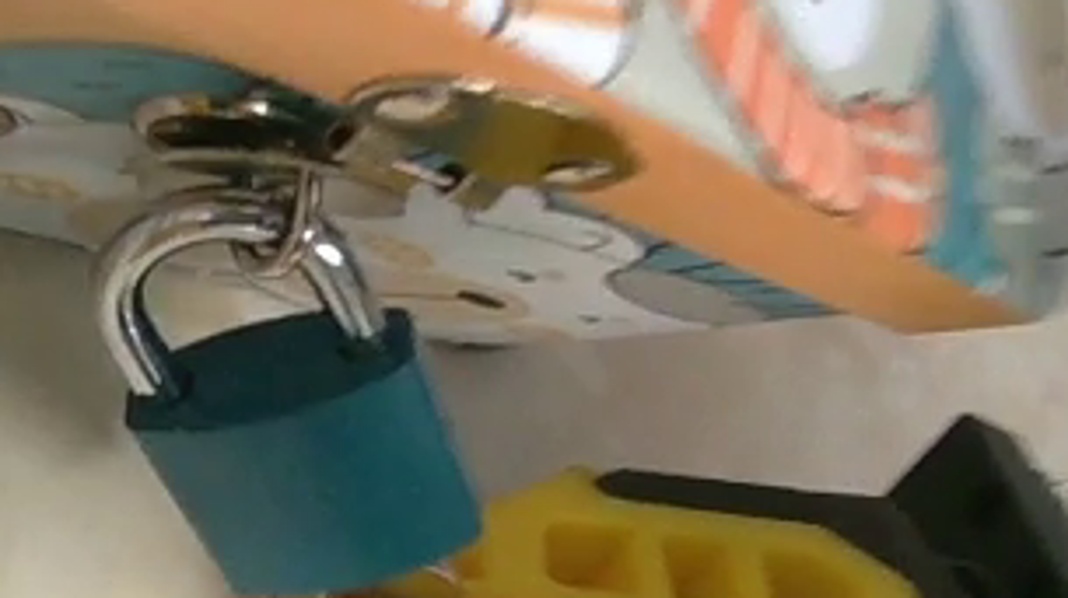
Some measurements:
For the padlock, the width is 1.0 inches.
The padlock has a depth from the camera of 4.3 inches.
